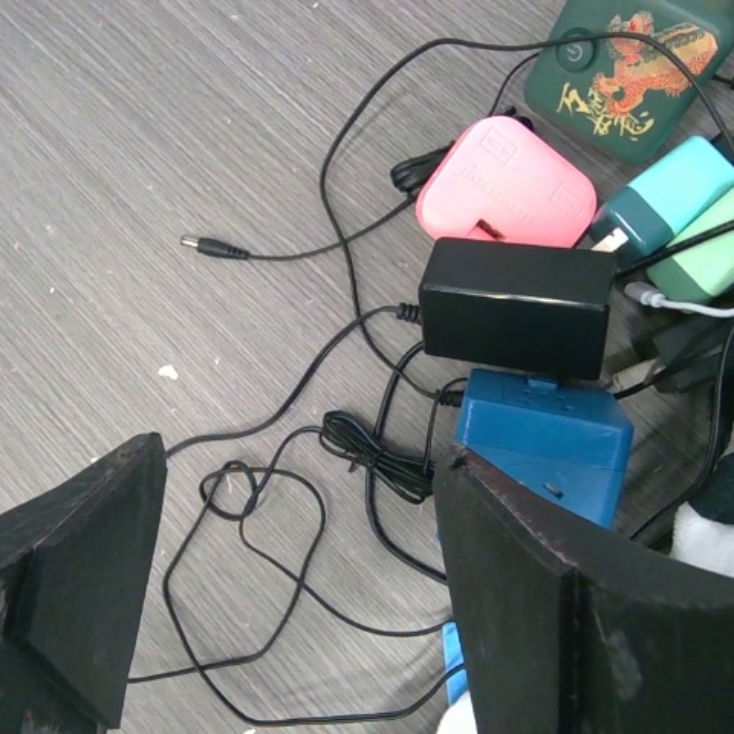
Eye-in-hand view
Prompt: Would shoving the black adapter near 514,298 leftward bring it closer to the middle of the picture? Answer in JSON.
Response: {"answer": "yes"}

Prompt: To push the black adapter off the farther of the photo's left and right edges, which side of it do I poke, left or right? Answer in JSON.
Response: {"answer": "right"}

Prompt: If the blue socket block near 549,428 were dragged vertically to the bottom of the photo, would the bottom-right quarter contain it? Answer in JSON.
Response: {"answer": "yes"}

